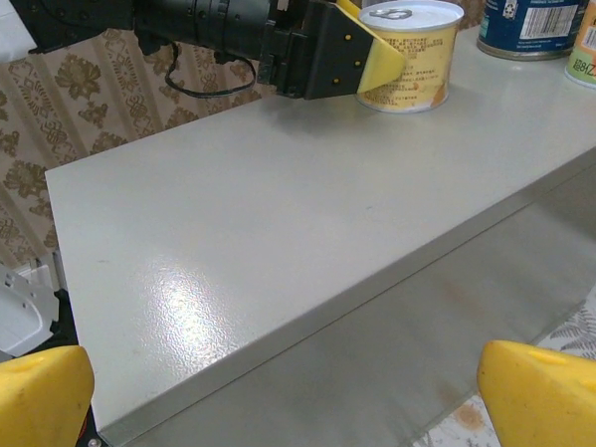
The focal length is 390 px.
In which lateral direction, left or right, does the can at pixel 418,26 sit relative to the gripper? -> Pretty sure it's right.
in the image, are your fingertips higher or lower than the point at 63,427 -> The fingertips are higher in the image.
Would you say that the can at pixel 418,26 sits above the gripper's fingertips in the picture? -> Yes.
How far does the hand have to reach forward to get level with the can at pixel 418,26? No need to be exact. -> 22cm forward.
